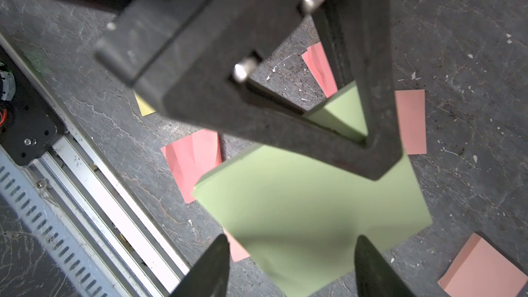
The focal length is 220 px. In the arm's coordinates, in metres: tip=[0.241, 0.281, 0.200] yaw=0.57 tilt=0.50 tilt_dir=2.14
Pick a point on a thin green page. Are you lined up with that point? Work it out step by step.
Thin green page: at (296, 208)
Spot straight below the gripper: (296, 245)
Error right in the image ≈ 0.001 m
Error up in the image ≈ 0.017 m
Image right, in the arm's axes = (cos(yaw), sin(yaw)) = (cos(0.57), sin(0.57)) = (0.842, 0.540)
Image up, in the arm's axes = (-sin(yaw), cos(yaw)) = (-0.540, 0.842)
Move = error right * image right + error up * image up = 0.001 * (0.842, 0.540) + 0.017 * (-0.540, 0.842) = (-0.008, 0.015) m
Goal = tip + move = (0.241, 0.281) + (-0.008, 0.015) = (0.233, 0.296) m
Length of the move = sqrt((-0.008)^2 + 0.015^2) = 0.017 m
Lined up (within 0.02 m)? 0.017 < 0.02, so yes
